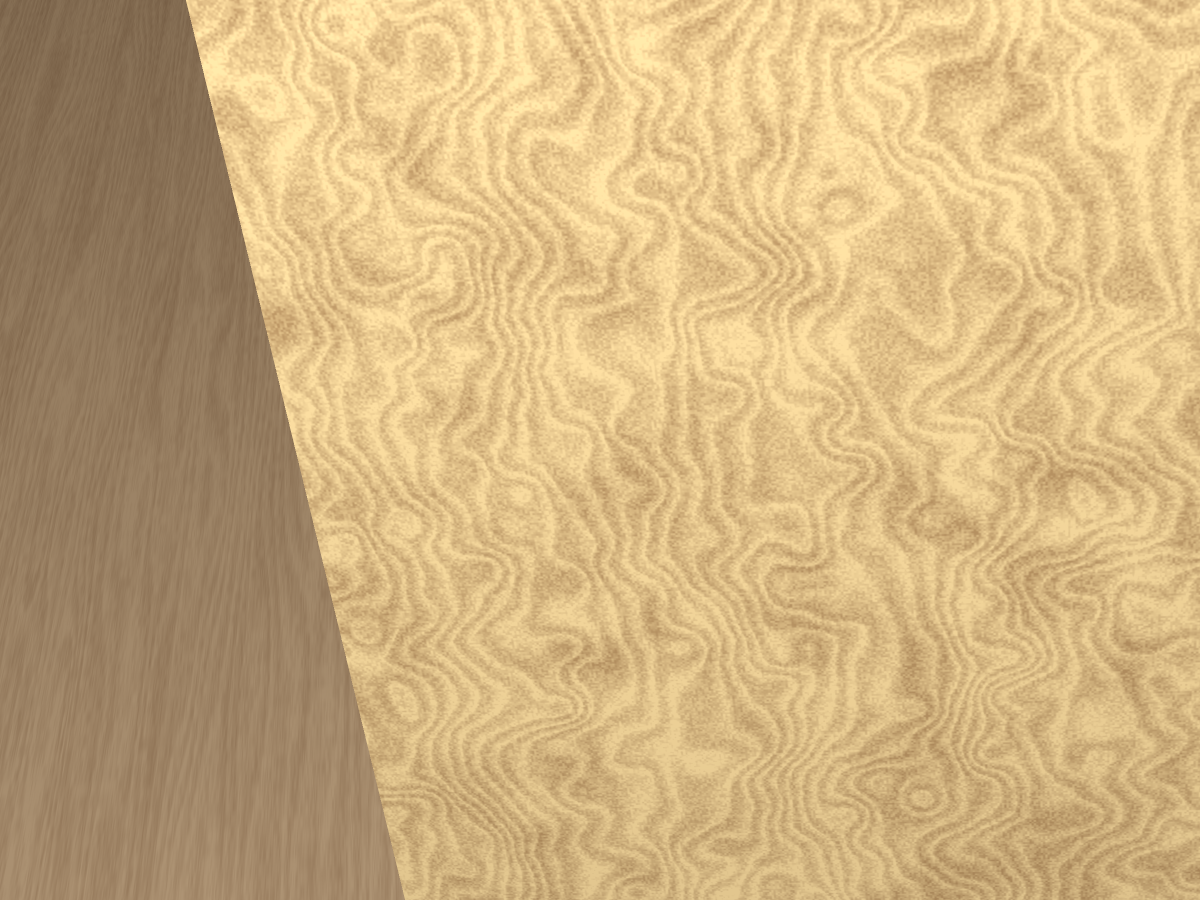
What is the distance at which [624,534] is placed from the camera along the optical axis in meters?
0.335

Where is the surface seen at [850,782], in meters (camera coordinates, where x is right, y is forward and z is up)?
(0.041, 0.360, -0.054)

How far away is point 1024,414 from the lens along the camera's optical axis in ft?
1.033

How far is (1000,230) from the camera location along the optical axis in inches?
11.74

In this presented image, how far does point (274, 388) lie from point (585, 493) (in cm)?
68.9

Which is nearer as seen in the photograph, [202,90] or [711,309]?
[711,309]

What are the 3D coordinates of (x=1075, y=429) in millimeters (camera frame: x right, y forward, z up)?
(68, 316, 3)

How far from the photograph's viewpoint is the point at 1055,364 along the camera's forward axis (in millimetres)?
310

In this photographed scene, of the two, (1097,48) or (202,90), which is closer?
(1097,48)

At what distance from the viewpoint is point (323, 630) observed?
857mm

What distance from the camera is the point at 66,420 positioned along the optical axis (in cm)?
100.2

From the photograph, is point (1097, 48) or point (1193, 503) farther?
point (1193, 503)

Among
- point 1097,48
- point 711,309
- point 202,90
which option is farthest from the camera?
point 202,90

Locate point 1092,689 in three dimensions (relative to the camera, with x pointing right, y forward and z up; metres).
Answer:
(0.076, 0.343, -0.037)

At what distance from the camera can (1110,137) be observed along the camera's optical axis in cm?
28.8

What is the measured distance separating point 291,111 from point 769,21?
0.065 meters

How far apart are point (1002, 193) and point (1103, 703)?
9.2cm

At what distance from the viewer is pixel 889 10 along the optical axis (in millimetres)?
281

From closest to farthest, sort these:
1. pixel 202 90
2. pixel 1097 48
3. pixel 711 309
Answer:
pixel 1097 48, pixel 711 309, pixel 202 90

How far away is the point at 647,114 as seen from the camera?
0.962 feet

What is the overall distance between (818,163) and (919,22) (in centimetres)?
2.4

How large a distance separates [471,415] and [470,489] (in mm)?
14

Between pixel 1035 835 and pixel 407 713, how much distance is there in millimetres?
104
